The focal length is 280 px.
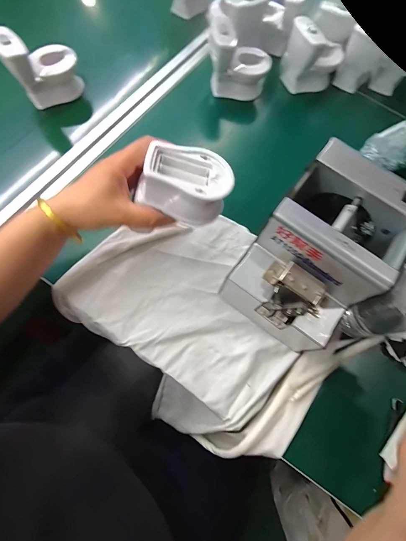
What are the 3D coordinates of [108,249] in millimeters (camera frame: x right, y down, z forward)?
(-127, -28, 378)

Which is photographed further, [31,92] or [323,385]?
[31,92]

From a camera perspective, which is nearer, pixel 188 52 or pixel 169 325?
pixel 169 325

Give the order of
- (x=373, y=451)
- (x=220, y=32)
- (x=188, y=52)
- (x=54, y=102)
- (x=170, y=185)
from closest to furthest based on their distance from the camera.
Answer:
(x=170, y=185) < (x=373, y=451) < (x=220, y=32) < (x=54, y=102) < (x=188, y=52)

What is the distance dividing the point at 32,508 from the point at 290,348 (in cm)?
29.2

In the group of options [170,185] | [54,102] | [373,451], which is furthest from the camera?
[54,102]

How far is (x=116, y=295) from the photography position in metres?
0.371

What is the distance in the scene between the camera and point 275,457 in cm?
32.5

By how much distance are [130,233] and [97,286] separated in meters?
0.085

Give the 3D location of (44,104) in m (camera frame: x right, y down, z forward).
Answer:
(-0.262, -0.273, 0.466)

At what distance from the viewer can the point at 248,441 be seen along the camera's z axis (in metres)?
0.327

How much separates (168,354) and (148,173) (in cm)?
21.5

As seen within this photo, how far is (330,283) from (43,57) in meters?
0.525

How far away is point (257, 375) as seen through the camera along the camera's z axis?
0.355 m

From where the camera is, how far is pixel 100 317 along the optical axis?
36.1cm

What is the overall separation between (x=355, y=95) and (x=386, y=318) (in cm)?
42.4

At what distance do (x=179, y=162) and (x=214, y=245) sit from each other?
0.477 feet

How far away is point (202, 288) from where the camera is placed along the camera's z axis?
0.384 metres

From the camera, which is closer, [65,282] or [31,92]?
[65,282]

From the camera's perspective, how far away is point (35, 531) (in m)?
0.176

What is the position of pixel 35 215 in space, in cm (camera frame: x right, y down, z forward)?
(-17.3, -5.6, 29.2)

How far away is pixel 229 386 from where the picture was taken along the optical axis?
0.343m

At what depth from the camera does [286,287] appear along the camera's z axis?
0.290 metres
